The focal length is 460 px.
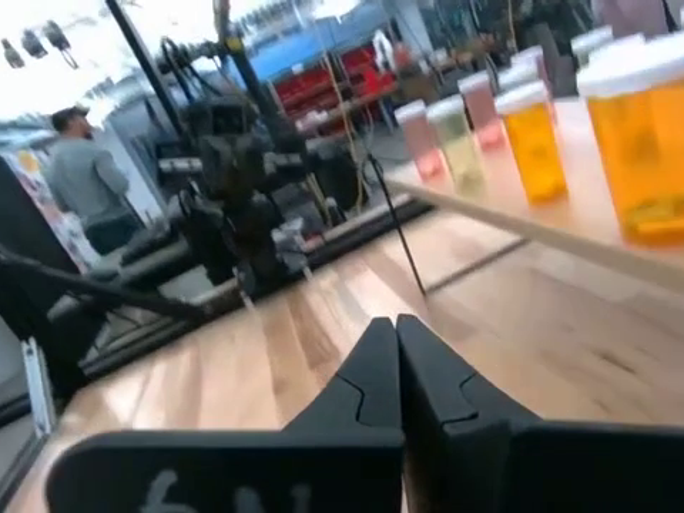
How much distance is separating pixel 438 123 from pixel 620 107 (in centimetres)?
18.1

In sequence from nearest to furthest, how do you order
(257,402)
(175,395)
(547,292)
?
1. (547,292)
2. (257,402)
3. (175,395)

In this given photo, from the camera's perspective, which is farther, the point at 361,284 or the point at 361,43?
the point at 361,43

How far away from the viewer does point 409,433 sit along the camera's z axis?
0.082 m

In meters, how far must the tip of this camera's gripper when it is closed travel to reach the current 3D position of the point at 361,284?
0.493

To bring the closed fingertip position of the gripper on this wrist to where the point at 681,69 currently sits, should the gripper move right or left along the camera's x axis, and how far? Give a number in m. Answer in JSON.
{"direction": "right", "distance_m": 0.102}

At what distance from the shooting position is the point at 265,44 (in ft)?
11.042

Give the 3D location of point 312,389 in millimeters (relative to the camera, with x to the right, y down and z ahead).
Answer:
(-27, 125, 433)

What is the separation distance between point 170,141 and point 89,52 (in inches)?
134.31

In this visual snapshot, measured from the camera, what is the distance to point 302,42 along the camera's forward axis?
340.6 centimetres

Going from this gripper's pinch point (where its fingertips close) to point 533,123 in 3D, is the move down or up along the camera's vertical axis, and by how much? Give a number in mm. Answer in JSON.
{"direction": "up", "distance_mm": 90}

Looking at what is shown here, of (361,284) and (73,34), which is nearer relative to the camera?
(361,284)

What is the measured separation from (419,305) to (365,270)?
15.6 centimetres

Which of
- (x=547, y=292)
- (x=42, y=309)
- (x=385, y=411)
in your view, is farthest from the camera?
(x=42, y=309)

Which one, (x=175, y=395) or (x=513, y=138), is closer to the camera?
(x=513, y=138)

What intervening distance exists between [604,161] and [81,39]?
12.877 ft

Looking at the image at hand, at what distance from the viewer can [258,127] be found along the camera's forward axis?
1.970ft

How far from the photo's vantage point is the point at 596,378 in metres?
0.311

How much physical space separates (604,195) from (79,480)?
25.6cm

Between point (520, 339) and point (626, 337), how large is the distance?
76 mm

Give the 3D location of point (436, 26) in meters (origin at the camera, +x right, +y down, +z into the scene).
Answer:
(0.722, -1.751, 3.494)

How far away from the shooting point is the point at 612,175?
0.183m

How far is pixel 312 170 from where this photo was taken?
60.7 cm

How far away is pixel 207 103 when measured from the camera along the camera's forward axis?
0.583 m

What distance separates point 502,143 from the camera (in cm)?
39.7

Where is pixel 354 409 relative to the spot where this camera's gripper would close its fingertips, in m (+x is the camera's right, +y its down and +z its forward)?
(-0.009, 0.002, -0.046)

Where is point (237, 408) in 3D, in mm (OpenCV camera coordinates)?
(-104, 151, 458)
